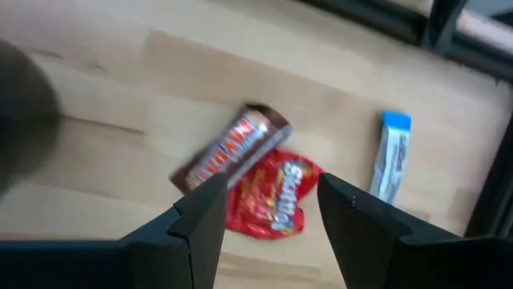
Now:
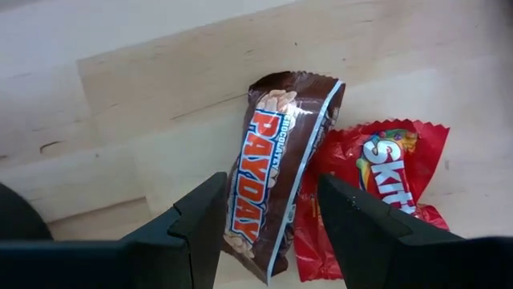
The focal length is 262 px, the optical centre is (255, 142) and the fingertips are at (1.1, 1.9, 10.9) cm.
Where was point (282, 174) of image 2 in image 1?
[243, 159]
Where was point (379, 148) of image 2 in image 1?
[292, 168]
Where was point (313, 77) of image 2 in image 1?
[278, 116]
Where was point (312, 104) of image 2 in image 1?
[272, 129]
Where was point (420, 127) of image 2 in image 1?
[315, 168]
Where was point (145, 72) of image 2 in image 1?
[189, 61]
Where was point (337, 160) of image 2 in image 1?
[268, 164]
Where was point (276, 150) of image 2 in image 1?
[246, 144]
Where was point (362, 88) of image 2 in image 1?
[298, 134]
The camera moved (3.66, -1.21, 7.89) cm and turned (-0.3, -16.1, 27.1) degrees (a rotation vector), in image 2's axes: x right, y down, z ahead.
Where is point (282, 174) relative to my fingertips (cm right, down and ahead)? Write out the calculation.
Match in image 1: (243, 159)
Lens distortion: small
Corrected for the turn = (243, 159) rotated by (0.3, 16.1, -27.1) degrees = (324, 144)
Parallax in x = 324 - 282 = 42 px
Pixels from centre = 324 - 255 = 69 px
Depth = (focal length * move right - pixels from centre * move ahead) / parallax = (262 * 3.66 - 69 * 7.89) / 42 = (958.92 - 544.41) / 42 = 414.51 / 42 = 9.9 cm
Right of the camera = (x - centre x) * depth / focal length = (282 - 255) * 9.9 / 262 = 1.0 cm
Down from the camera = (y - centre y) * depth / focal length = (174 - 142) * 9.9 / 262 = 1.2 cm
From the fingertips = (right, down, depth) - fingertips = (1.0, 1.2, 9.9) - (1.1, 1.9, 10.9) = (-0.1, -0.7, -1.0) cm
Would closing now pinch that exact spot? yes
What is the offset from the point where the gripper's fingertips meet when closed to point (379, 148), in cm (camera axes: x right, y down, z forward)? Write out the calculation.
Match in image 1: (292, 168)
Lens distortion: small
Corrected for the turn = (292, 168) rotated by (0.3, 16.1, -27.1) degrees = (378, 129)
Parallax in y = 129 - 148 = -19 px
Pixels from centre = 129 - 142 = -13 px
Depth = (focal length * move down - pixels from centre * move ahead) / parallax = (262 * (-1.21) - (-13) * 7.89) / (-19) = (-317.02 - (-102.57)) / (-19) = -214.45 / (-19) = 11.3 cm
Right of the camera = (x - centre x) * depth / focal length = (379 - 255) * 11.3 / 262 = 5.3 cm
Down from the camera = (y - centre y) * depth / focal length = (148 - 142) * 11.3 / 262 = 0.3 cm
From the fingertips = (right, down, depth) - fingertips = (5.3, 0.3, 11.3) - (1.1, 1.9, 10.9) = (4.2, -1.6, 0.4) cm
Would closing now pinch that exact spot? maybe
